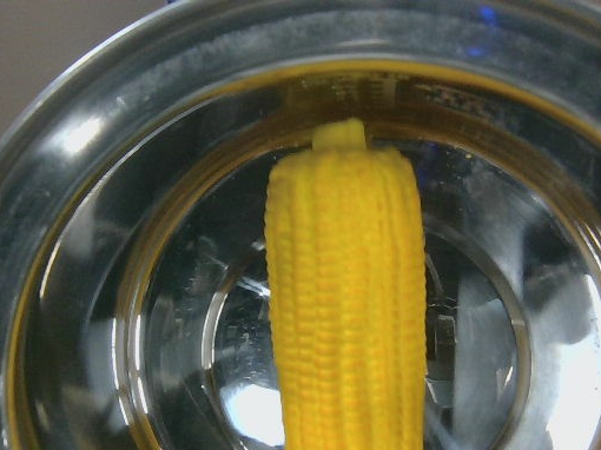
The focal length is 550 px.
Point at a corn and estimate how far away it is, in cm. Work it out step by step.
Position in the image: (344, 236)
Opposite edges: (273, 346), (424, 340)
Span in pixels = sqrt((424 - 273)^2 + (346 - 340)^2) = 151 px
Real span ≈ 4.9 cm
Depth = focal length * real span / span in pixels = 550 * 4.9 / 151 = 17.8 cm
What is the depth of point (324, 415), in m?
0.173
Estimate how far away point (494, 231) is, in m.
0.205
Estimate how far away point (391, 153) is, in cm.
16.7
